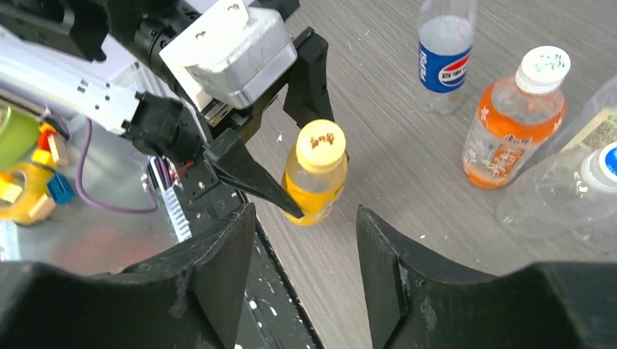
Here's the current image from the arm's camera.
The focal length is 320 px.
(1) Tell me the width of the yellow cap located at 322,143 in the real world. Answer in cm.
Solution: 3.0 cm
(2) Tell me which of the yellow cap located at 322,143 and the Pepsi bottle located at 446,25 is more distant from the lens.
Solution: the Pepsi bottle
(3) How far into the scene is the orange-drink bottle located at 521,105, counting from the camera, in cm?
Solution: 25.4 cm
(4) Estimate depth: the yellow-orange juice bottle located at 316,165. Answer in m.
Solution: 0.190 m
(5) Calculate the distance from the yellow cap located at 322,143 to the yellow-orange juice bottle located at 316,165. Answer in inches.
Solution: 0.5 in
